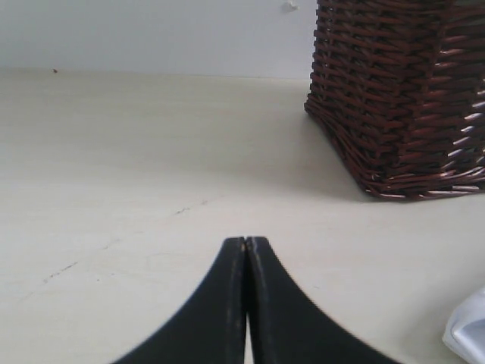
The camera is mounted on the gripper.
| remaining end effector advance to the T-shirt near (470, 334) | 0.125 m |
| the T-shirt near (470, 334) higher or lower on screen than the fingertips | lower |
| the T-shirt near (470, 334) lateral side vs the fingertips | right |
